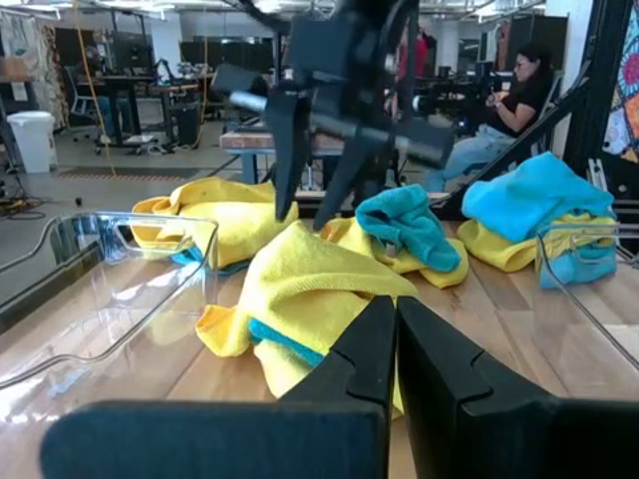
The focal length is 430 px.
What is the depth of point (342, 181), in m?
0.307
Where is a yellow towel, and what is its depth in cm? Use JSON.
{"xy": [490, 246], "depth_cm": 58.1}
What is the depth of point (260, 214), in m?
0.562
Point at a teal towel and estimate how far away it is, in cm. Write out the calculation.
Position in the image: (517, 201)
Edge pixels: (468, 216), (586, 181)
Span in the image = sqrt((586 - 468)^2 + (216 - 181)^2) = 123 px
Actual span: about 15.8 cm
Distance from the camera = focal length * actual span / span in the image = 430 * 15.8 / 123 = 55.2 cm
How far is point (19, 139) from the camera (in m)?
4.006
